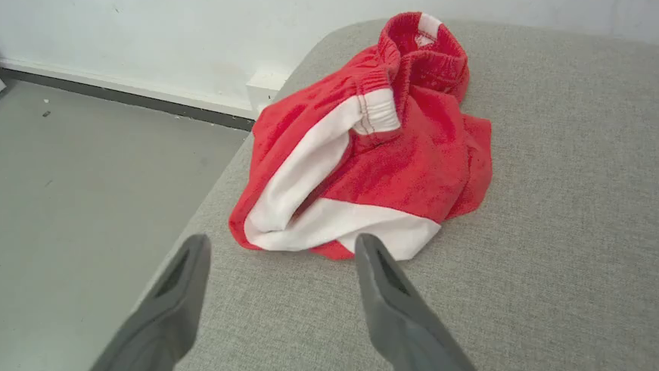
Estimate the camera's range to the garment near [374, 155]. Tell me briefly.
Around 22.0 cm.
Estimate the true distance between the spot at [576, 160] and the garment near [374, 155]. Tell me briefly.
Close to 14.7 cm.
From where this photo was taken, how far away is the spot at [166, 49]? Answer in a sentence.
That's 82.8 cm.
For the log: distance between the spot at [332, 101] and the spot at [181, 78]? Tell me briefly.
Roughly 78.8 cm.
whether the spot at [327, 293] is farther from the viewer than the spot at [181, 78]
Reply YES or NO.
NO
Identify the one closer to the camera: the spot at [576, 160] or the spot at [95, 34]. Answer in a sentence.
The spot at [576, 160] is the nearer one.
